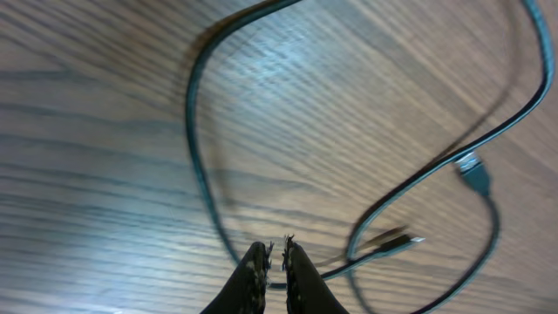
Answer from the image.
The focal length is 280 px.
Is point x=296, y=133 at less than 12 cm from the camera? Nope.
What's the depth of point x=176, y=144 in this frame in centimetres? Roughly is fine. Approximately 14 cm.
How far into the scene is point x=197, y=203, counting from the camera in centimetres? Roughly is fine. Approximately 16 cm.
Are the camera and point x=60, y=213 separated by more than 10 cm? Yep.
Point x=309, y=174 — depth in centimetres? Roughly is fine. Approximately 17 cm.
